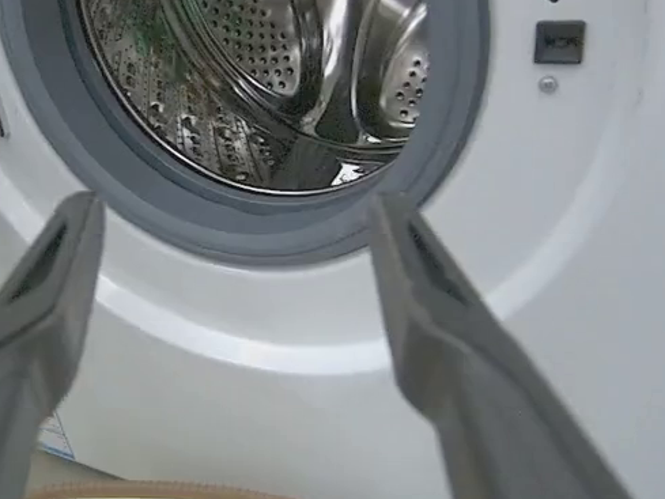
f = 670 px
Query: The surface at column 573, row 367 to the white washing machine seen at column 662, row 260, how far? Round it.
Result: 9 cm
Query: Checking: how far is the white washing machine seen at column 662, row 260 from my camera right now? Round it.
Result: 37 cm
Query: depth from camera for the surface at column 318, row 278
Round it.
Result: 47 cm
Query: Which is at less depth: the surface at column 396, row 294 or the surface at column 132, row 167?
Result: The surface at column 396, row 294
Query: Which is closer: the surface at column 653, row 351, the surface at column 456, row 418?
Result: The surface at column 456, row 418
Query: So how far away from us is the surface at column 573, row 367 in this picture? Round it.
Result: 42 cm
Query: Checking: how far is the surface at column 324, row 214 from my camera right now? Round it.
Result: 46 cm
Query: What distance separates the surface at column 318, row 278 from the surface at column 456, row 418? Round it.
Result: 39 cm
